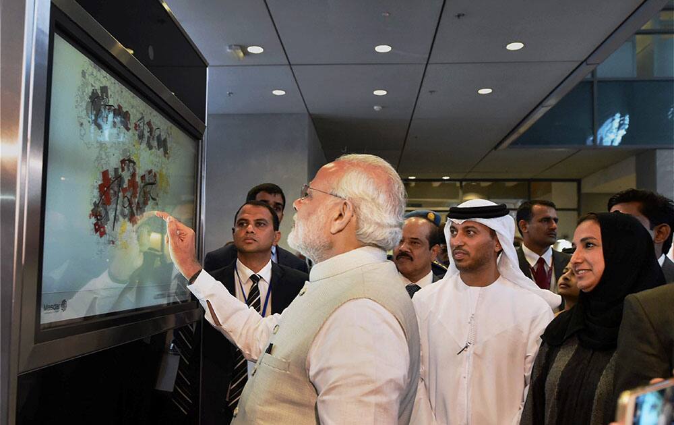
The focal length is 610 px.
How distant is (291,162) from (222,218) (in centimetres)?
118

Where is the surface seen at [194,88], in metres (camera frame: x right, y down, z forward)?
(-0.61, -0.53, 2.62)

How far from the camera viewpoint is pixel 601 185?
12984 millimetres

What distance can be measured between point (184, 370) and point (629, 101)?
10.0 m

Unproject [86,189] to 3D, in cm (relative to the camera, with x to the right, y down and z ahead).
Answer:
(-66, -6, 161)

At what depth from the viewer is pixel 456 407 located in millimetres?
2639

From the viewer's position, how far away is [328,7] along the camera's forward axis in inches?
199

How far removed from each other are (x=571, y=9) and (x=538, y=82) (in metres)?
2.02

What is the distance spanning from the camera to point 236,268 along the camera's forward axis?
3.23 meters

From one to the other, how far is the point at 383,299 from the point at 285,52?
4.96m

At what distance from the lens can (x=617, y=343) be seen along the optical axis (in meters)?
2.13

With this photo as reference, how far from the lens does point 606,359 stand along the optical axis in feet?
7.04

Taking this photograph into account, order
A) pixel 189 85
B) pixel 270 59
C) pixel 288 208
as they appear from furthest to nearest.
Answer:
1. pixel 288 208
2. pixel 270 59
3. pixel 189 85

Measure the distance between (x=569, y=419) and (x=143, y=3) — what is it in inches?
80.4

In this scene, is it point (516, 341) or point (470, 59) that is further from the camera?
point (470, 59)

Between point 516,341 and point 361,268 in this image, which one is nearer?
point 361,268

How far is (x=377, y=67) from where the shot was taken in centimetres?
649

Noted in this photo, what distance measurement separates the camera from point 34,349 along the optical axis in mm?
1314

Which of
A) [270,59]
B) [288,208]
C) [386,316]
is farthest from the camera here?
[288,208]

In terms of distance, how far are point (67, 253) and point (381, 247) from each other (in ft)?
2.75

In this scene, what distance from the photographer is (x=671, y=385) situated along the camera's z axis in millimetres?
530

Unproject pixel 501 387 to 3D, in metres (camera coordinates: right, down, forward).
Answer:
(0.70, 0.75, 2.62)

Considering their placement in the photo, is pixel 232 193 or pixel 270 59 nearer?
pixel 270 59
